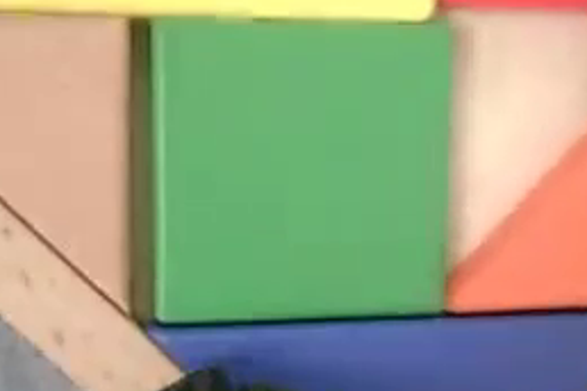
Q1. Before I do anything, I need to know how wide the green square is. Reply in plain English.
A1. I'd put it at 3.6 cm.

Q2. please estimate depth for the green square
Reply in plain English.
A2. Approximately 12.3 cm.

